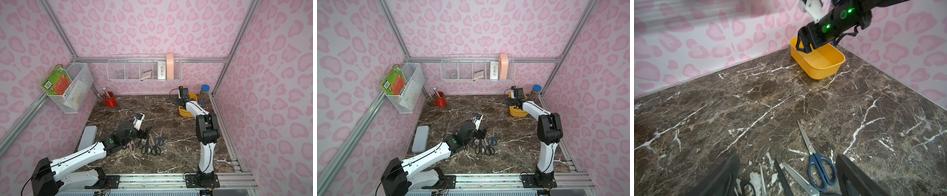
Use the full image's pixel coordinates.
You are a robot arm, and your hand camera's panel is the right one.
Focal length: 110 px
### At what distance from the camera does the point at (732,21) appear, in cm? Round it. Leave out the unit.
43

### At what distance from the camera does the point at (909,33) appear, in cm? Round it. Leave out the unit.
45

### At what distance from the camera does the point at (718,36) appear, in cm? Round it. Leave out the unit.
43

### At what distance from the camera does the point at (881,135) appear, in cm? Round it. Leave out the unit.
32

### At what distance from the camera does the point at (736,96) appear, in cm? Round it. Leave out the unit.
40

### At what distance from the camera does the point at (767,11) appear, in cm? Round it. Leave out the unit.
47

